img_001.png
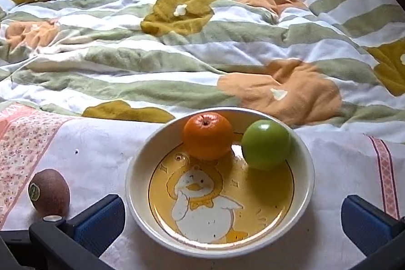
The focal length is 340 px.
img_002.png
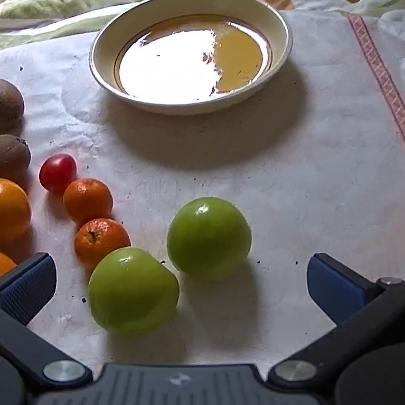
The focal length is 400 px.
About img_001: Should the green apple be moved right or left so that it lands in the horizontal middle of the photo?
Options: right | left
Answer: left
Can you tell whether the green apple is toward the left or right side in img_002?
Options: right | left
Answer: left
